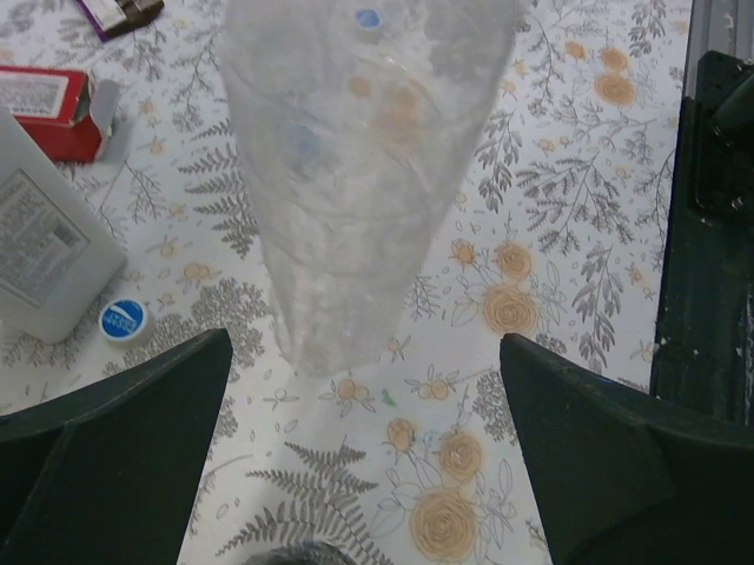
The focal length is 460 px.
How far should the jaws open to grab the blue-topped bottle cap at (124, 318)? Answer in a sentence.
=> The width of the blue-topped bottle cap at (124, 318) is 3.0 cm.
please estimate depth for the red box at (66, 114)
Answer in a sentence.
=> Looking through the camera, the red box at (66, 114) is about 30.7 cm away.
What's the depth to the printed label at (43, 244)? Answer in a sentence.
=> The camera sees the printed label at (43, 244) at a depth of 23.6 cm.
Could you estimate how far the blue-topped bottle cap at (124, 318) is from the camera? Answer in a sentence.
=> The z-distance from the camera to the blue-topped bottle cap at (124, 318) is 28.3 cm.
